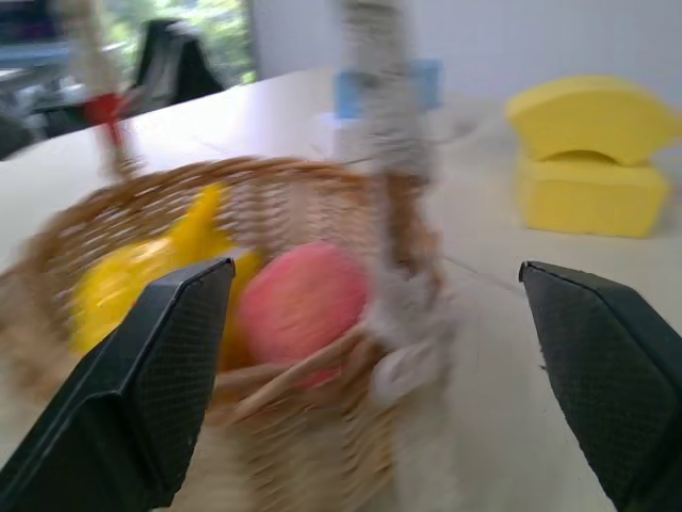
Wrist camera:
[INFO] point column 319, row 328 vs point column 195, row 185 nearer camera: point column 319, row 328
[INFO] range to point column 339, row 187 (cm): 26.0
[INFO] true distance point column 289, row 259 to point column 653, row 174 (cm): 32.5
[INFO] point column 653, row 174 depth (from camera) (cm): 33.8
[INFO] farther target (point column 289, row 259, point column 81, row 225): point column 81, row 225
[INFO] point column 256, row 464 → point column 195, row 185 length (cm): 18.6
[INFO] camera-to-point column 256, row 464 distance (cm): 13.1
